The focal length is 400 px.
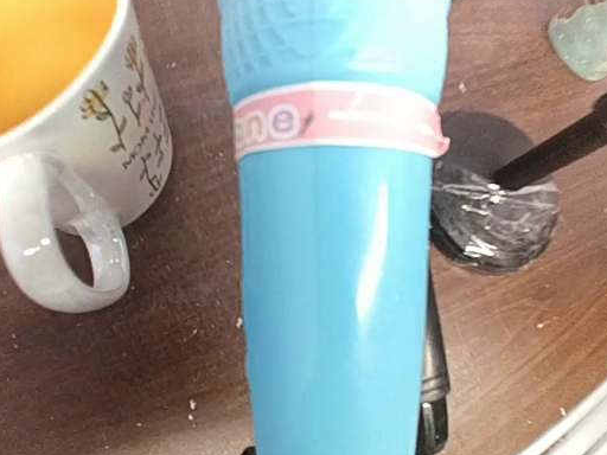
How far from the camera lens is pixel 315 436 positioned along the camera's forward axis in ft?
0.194

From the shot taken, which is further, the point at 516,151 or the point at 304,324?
the point at 516,151

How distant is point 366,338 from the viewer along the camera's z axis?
0.059 meters

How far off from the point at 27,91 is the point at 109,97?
8.6 centimetres

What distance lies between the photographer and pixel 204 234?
210 millimetres

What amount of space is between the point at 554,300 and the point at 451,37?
21.1cm

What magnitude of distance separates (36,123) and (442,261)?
0.213 m

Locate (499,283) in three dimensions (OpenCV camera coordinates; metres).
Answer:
(0.124, 0.034, 0.230)

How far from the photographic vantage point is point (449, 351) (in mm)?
215

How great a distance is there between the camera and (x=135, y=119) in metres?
0.138

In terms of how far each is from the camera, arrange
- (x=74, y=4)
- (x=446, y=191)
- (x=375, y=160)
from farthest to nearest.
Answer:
(x=446, y=191) > (x=74, y=4) > (x=375, y=160)

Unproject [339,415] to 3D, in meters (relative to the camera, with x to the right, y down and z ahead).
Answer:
(0.006, 0.030, 0.059)

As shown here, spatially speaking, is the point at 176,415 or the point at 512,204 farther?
the point at 512,204

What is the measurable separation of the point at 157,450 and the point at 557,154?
257 mm

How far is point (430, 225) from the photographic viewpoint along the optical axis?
22.4cm

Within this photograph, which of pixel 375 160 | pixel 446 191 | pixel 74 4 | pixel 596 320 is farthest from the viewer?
pixel 596 320

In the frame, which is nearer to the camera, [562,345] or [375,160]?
[375,160]

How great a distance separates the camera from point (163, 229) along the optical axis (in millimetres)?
207

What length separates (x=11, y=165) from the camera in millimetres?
96

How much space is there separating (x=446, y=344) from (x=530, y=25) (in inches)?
11.75

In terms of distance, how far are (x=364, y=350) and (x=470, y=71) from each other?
0.897 feet

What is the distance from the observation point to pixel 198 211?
0.212 m

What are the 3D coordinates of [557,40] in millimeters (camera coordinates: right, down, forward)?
(227, -177, 287)
